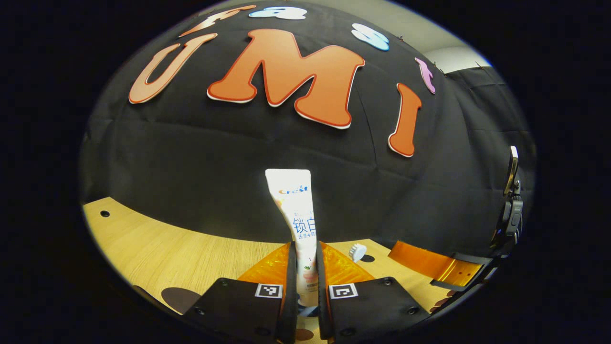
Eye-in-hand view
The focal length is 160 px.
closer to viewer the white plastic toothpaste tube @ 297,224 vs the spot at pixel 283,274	The spot at pixel 283,274.
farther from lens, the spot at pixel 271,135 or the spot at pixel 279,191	The spot at pixel 271,135.
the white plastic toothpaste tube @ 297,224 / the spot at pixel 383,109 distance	47 cm.
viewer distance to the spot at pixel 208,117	27 cm.
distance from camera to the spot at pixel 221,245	35 cm.
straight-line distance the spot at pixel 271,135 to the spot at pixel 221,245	37 cm.
